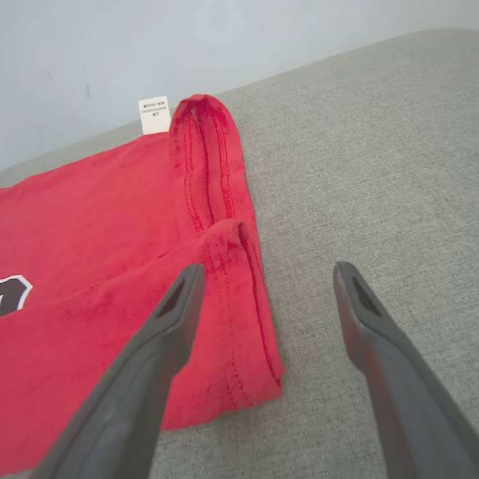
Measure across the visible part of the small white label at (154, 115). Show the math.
True size ~ 3.0 cm
Edges: (152, 97), (157, 132)
Size in pixels = sqrt((157 - 152)**2 + (132 - 97)**2) = 35 px
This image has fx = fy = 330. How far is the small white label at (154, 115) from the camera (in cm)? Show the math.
Distance = focal length * true size / size in pixels = 330 * 3.0 / 35 = 28.3 cm
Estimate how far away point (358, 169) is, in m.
0.208
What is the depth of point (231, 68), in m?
0.465
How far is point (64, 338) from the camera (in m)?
0.174
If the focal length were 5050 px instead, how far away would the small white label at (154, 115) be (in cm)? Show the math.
Distance = focal length * true size / size in pixels = 5050 * 3.0 / 35 = 432.9 cm
